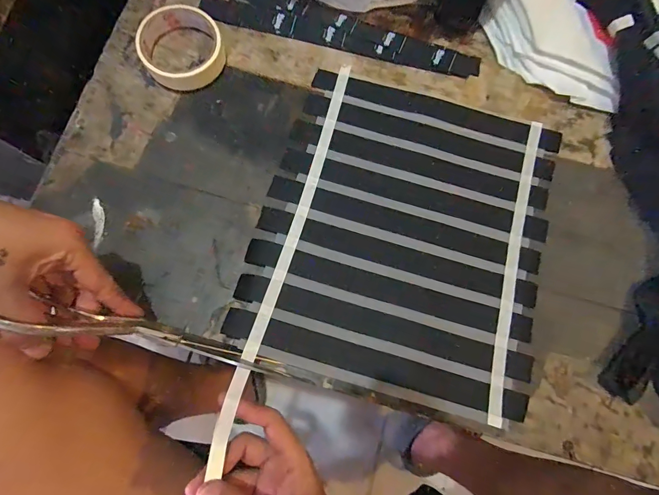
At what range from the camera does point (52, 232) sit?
0.803 ft

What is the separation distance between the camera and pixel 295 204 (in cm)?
37.5

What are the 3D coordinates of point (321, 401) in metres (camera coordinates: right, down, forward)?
(-0.016, 0.300, 0.694)

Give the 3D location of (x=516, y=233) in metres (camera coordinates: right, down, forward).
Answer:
(0.198, -0.015, 0.376)

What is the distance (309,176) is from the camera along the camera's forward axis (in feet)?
1.254

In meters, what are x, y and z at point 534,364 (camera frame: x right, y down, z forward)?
(0.199, 0.114, 0.345)

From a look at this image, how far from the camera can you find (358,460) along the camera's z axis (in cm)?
67.4

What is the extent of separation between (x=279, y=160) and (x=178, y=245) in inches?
5.50

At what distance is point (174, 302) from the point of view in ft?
1.128

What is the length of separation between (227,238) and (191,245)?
0.121ft

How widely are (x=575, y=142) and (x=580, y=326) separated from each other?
207 millimetres

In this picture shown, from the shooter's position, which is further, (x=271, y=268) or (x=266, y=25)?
(x=266, y=25)

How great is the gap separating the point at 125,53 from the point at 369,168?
1.011 ft

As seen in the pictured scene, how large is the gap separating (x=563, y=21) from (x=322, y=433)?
0.734 metres

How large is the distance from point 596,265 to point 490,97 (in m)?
0.221

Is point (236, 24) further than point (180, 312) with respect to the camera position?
Yes

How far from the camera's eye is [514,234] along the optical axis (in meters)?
0.376

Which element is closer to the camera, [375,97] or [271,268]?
[271,268]

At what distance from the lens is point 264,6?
0.427 metres

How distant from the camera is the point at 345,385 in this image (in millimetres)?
334

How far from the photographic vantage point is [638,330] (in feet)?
1.147
